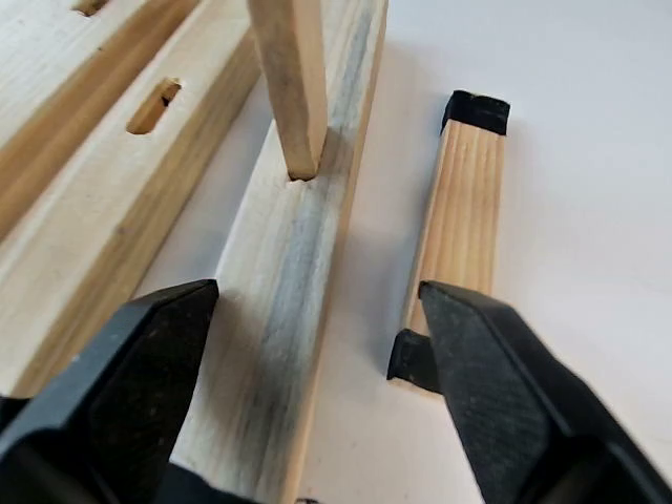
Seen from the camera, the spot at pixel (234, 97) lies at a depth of 14.6 centimetres.
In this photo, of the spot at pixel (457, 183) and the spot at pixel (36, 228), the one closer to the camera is the spot at pixel (36, 228).
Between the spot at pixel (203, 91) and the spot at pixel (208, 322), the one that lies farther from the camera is the spot at pixel (203, 91).
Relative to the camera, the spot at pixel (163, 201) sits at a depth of 11.6 centimetres.
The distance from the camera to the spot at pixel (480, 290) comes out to 10.7 centimetres.
